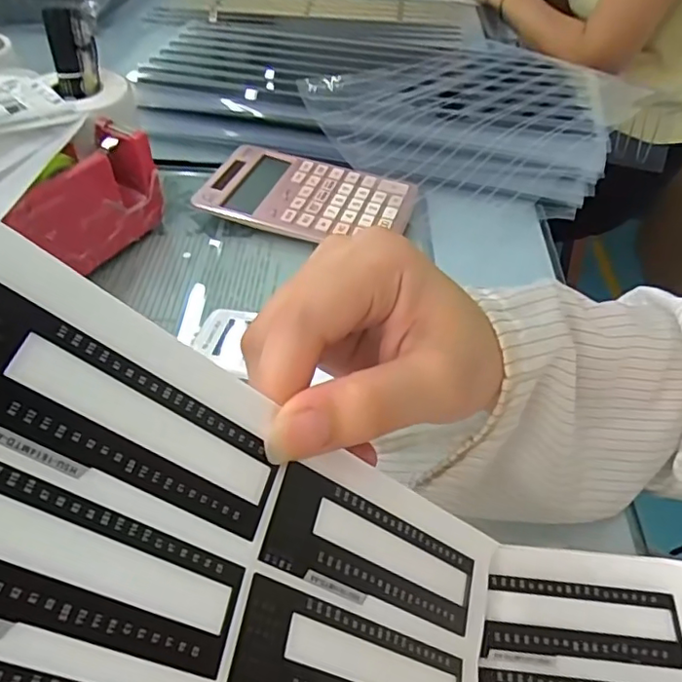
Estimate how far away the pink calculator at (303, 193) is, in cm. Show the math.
Edges: (210, 176), (407, 224)
Real size ≈ 17.9 cm
Apparent size = √((407 - 210)² + (224 - 176)²) = 203 px
Focal length ≈ 580 px
Distance from the camera = focal length × real size / apparent size = 580 × 17.9 / 203 = 51.1 cm
